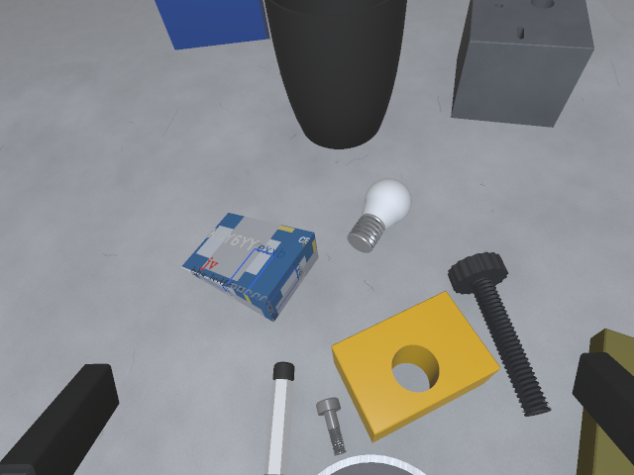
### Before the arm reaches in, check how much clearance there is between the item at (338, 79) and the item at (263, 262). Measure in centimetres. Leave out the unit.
7.7

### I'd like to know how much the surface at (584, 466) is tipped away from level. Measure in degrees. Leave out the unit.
90

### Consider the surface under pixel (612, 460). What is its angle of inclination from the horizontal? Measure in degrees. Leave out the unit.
0

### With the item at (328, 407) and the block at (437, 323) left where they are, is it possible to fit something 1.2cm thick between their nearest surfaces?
No

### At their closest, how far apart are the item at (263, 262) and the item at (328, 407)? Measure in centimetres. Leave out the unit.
5.1

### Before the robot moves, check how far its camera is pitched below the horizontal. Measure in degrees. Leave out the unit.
57

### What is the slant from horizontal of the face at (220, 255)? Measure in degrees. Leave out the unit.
22

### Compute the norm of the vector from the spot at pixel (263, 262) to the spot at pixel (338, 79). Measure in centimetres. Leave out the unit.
11.4

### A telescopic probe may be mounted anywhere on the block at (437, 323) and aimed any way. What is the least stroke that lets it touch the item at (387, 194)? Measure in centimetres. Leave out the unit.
4.4

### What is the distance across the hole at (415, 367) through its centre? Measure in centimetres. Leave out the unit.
2.1

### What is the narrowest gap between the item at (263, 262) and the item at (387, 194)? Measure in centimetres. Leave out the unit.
1.8

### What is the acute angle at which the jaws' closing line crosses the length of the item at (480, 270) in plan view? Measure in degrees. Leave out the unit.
81

